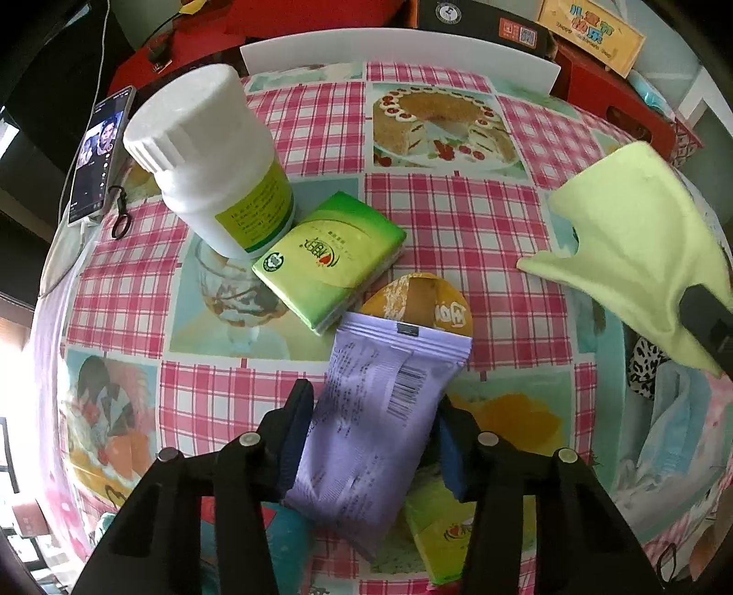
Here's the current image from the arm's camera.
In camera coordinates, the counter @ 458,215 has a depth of 156 mm.
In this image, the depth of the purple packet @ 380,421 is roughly 102 mm.
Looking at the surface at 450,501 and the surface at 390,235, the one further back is the surface at 390,235.
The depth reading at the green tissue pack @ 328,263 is 125 mm.
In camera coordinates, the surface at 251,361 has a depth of 137 mm.
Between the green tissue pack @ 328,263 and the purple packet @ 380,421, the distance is 72 mm.
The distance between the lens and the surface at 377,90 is 186 mm.
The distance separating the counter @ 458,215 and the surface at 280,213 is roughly 103 mm.
